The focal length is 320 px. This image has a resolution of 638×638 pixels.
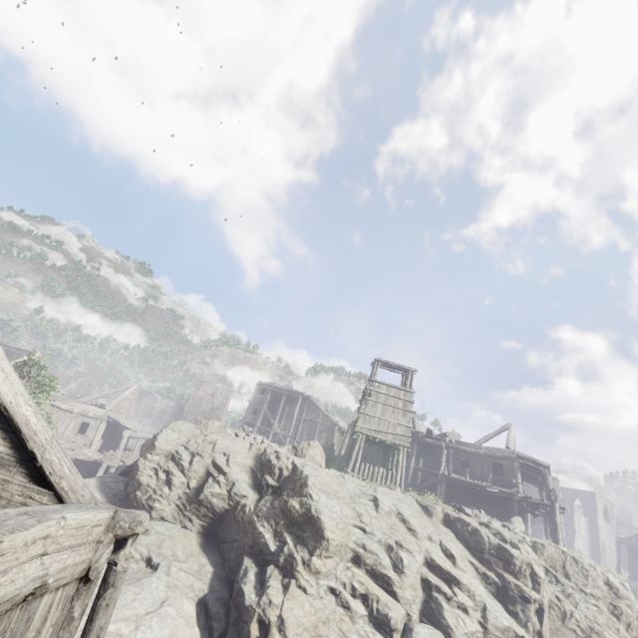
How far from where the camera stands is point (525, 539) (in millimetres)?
15531

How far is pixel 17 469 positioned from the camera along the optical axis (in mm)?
4965

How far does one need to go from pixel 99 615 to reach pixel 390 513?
10.1 m

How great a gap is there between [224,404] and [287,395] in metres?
16.2

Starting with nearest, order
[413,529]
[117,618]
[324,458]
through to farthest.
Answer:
[117,618]
[413,529]
[324,458]

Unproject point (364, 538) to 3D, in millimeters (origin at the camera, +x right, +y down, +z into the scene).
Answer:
(1644, 7967, 11562)

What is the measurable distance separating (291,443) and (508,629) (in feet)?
104

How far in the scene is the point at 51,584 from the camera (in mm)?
3777

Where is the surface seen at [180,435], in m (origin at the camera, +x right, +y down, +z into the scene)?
(-6.70, 5.63, 15.48)

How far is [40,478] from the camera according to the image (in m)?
4.96

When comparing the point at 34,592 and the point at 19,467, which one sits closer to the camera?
the point at 34,592

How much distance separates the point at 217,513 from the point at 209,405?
4771 cm

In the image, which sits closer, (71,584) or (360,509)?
(71,584)

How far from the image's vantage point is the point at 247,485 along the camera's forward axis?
13500mm

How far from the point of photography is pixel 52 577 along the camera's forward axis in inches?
147

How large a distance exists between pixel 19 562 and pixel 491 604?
1471 cm

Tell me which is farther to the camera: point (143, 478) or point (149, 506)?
point (143, 478)

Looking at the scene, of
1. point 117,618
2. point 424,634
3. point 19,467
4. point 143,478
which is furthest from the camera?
point 143,478

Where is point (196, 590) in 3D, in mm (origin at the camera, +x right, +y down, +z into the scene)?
(-4100, 9121, 10711)

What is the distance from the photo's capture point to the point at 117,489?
1484 centimetres

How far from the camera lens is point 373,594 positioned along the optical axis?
34.1 feet

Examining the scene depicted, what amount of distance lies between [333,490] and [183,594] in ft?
19.2

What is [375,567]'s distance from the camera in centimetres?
1093
